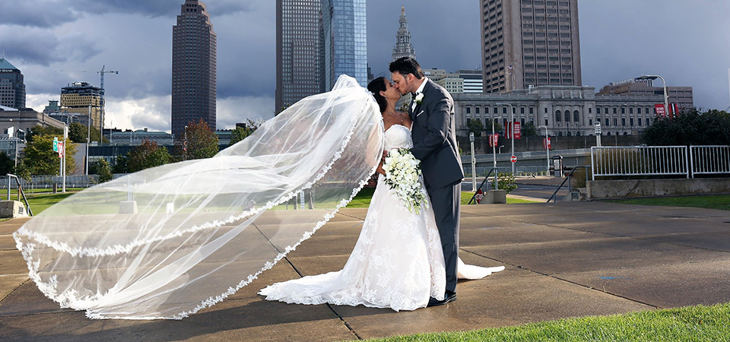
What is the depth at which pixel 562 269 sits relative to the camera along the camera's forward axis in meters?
5.38

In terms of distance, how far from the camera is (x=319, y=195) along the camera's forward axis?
4.38 metres

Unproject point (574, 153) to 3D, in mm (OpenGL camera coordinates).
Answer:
(34484, 2941, -78125)

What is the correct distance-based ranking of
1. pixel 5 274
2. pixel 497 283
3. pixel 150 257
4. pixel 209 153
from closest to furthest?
pixel 150 257, pixel 497 283, pixel 5 274, pixel 209 153

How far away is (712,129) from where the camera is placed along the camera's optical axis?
18312 millimetres

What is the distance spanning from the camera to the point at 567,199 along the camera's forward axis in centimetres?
1859

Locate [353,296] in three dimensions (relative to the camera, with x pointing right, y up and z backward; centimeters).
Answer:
(-10, -109, -414)

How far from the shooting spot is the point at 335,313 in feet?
12.6

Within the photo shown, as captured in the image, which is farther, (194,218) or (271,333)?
(194,218)

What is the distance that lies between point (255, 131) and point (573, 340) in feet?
10.2

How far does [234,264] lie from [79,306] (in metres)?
1.45

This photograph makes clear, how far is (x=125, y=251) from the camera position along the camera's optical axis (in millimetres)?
3938

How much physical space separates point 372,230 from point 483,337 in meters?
1.55

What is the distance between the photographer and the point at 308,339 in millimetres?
3189

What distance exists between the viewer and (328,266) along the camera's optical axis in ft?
19.4

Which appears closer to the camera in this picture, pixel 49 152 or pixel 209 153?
pixel 209 153

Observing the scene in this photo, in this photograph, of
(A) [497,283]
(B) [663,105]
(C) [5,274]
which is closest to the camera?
(A) [497,283]

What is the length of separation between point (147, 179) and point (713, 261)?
616 centimetres

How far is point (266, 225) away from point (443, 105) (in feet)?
6.01

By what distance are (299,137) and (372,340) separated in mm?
2075

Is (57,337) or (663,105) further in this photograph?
(663,105)

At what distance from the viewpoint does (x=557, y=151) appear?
7862 centimetres

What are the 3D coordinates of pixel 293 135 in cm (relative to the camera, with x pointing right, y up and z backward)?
(-67, 33, -442)
